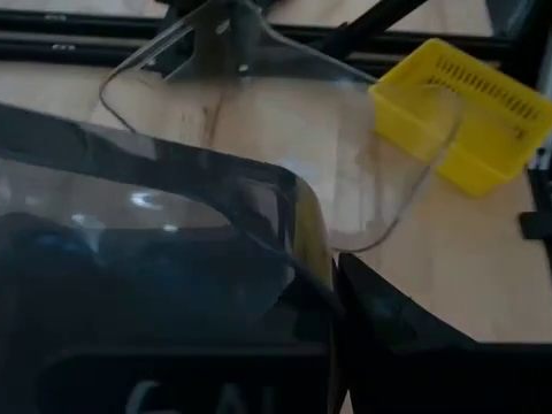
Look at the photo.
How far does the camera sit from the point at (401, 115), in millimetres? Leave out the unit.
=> 383
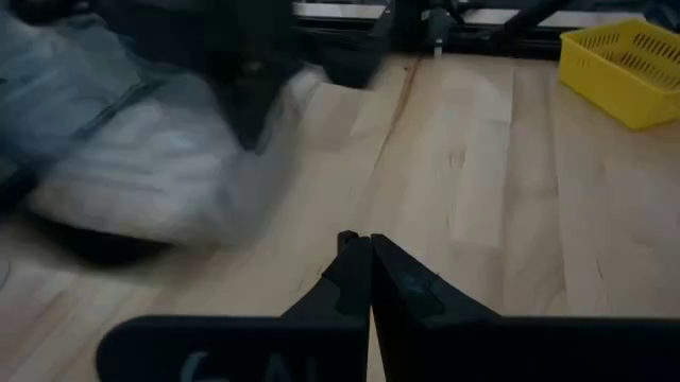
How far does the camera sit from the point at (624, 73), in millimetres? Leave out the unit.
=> 389
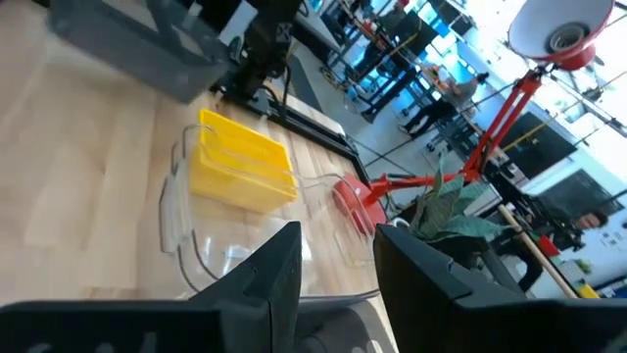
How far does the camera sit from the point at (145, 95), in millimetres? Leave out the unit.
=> 479
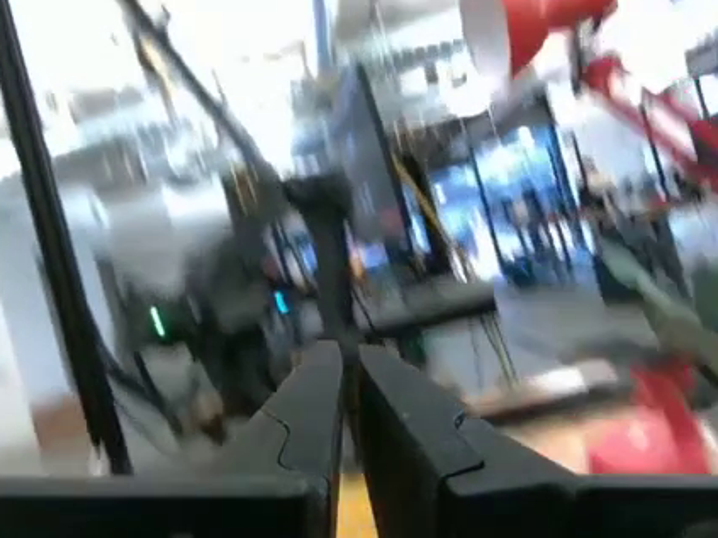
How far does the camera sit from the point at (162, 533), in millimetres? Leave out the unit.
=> 34
